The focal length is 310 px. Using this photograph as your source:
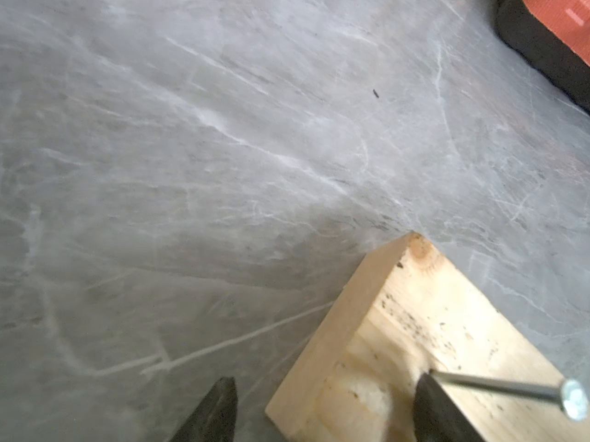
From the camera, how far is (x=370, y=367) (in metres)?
0.095

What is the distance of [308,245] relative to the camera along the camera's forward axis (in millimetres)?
144

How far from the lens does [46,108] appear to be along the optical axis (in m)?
0.131

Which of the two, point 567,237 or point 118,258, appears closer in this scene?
point 118,258

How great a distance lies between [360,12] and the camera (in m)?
0.207

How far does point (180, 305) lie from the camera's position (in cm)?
12.2

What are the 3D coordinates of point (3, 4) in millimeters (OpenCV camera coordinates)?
(-119, -84, 139)

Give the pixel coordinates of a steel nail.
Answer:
(504, 387)

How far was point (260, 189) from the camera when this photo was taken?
14.6 centimetres

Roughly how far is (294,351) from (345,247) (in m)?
0.050

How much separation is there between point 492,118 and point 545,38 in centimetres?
8.5

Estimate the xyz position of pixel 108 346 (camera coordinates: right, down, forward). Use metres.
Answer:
(-0.063, 0.040, 0.113)

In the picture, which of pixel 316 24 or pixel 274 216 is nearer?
pixel 274 216

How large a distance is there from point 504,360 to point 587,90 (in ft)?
0.868

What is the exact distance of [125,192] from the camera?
130mm

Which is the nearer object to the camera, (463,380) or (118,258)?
(463,380)

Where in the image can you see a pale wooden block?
(456, 321)

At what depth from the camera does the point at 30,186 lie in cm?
12.1

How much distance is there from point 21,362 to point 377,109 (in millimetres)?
189
